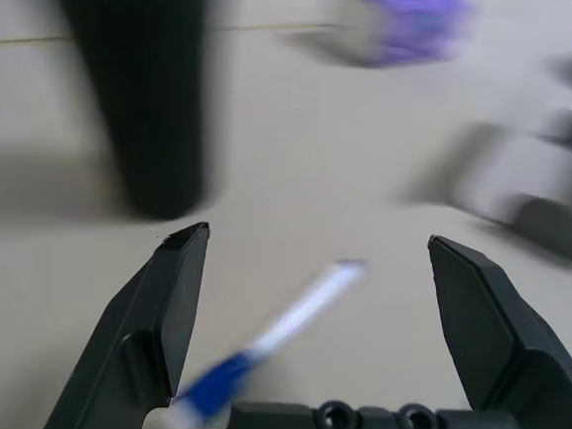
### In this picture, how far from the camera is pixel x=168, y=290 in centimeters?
8.9 cm

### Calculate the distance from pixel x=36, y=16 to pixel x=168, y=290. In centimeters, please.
57.0 cm

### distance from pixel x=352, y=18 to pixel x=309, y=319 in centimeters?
35.1 cm

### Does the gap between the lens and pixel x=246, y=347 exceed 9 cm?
yes

